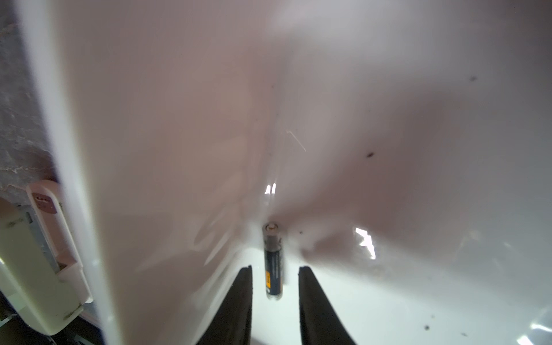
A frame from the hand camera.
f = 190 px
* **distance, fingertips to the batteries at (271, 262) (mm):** 9
